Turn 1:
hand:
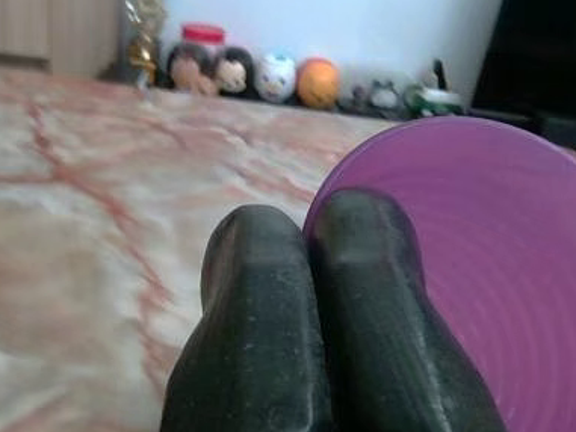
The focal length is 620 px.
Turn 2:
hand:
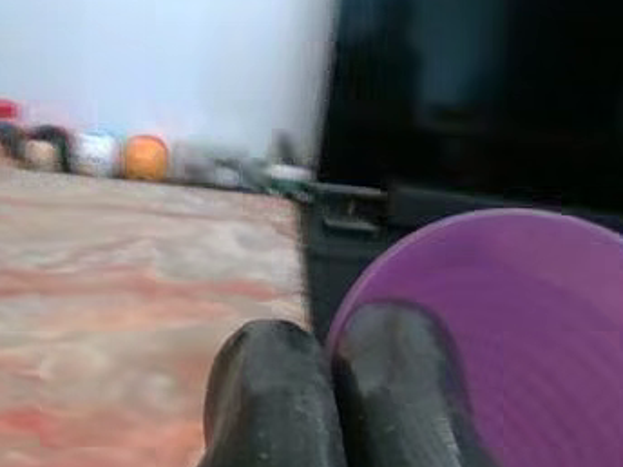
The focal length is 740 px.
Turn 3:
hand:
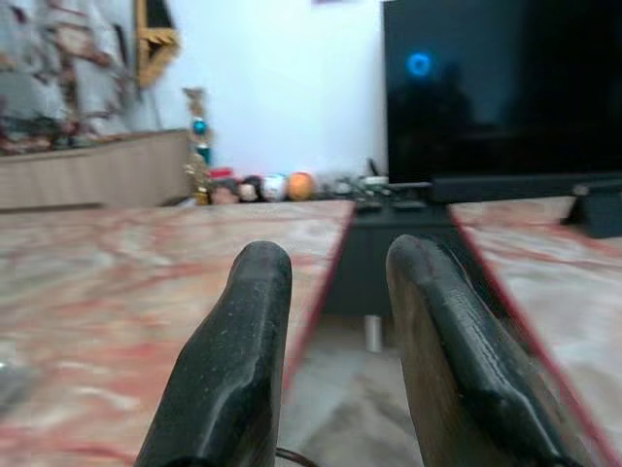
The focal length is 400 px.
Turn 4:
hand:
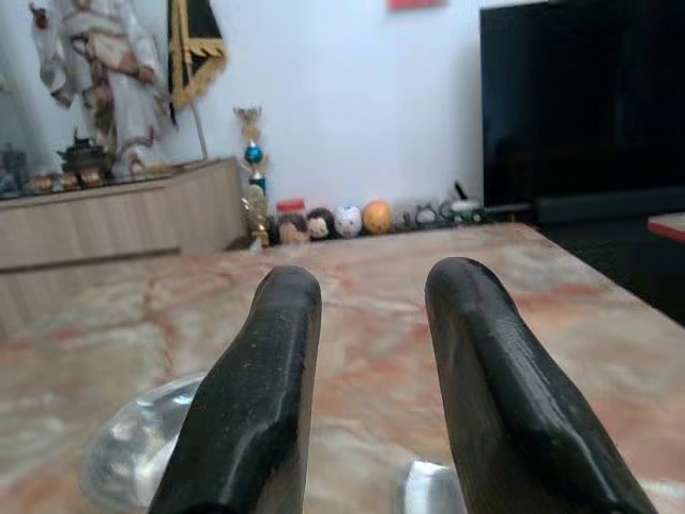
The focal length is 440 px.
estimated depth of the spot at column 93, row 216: 1.050m
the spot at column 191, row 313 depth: 0.643m
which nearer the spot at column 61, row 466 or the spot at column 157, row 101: the spot at column 61, row 466
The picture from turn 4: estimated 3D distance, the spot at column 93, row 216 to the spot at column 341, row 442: 0.964m
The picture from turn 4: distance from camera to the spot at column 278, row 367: 0.063m
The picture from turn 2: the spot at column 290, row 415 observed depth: 0.072m
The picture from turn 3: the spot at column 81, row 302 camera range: 0.521m
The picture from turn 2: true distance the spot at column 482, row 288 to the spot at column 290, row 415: 0.067m
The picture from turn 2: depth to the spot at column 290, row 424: 0.070m
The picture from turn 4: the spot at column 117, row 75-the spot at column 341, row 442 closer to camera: the spot at column 341, row 442
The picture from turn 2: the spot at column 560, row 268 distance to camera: 0.128m
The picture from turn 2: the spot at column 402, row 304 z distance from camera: 0.102m
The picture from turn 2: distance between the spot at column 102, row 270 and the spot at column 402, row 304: 0.590m
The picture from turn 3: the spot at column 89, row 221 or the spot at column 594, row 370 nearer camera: the spot at column 594, row 370
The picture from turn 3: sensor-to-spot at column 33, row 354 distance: 0.412m
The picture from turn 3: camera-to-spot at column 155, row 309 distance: 0.485m
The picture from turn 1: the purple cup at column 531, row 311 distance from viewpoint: 0.135m
